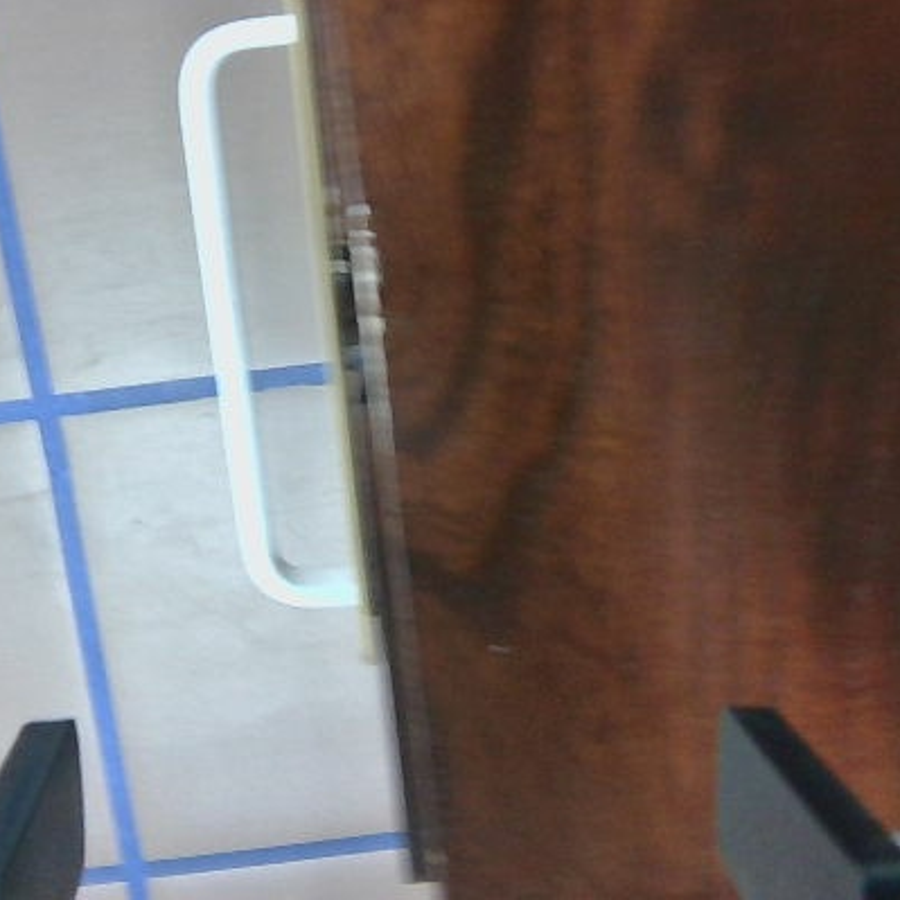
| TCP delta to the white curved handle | Left: 4 centimetres, up: 15 centimetres, forward: 26 centimetres. |
